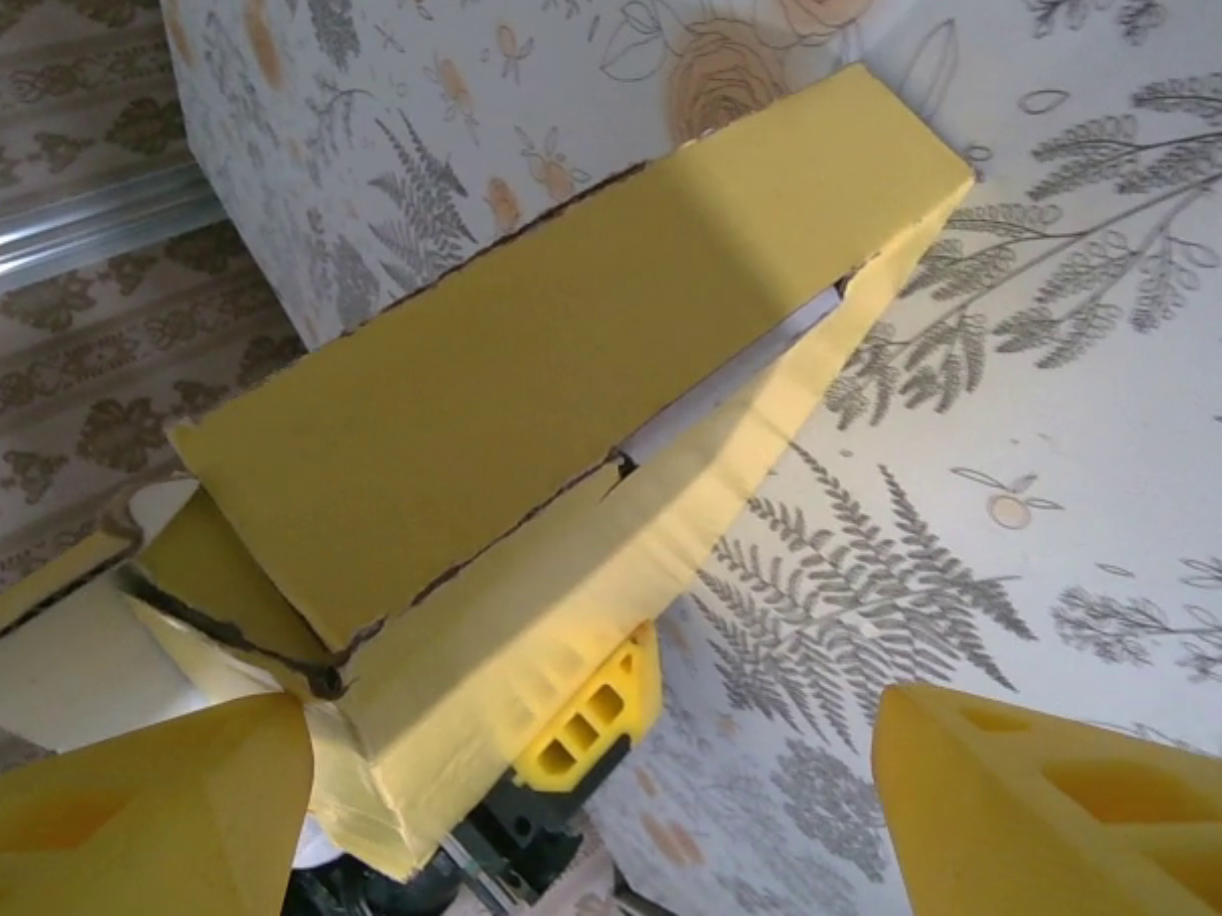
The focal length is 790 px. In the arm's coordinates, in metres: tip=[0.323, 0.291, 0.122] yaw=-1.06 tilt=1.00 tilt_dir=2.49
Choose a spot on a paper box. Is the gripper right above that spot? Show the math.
Paper box: at (419, 538)
Spot straight below the gripper: (1087, 379)
Gap right in the picture ≈ -0.019 m
Gap up in the picture ≈ 0.025 m (measured in the arm's xy plane; from this camera angle, the point appears below the landing spot)
Picture right, in the arm's axes = (cos(yaw), sin(yaw)) = (cos(-1.06), sin(-1.06)) = (0.489, -0.872)
Picture up, in the arm's axes = (-sin(yaw), cos(yaw)) = (0.872, 0.489)
Move = gap right × picture right + gap up × picture up = -0.019 × (0.489, -0.872) + 0.025 × (0.872, 0.489) = (0.013, 0.029) m
New position = tip + move = (0.323, 0.291) + (0.013, 0.029) = (0.336, 0.320) m
Length of the move = √(0.013² + 0.029²) = 0.032 m
Lined up (within 0.02 m)? 0.032 ≥ 0.02, so no
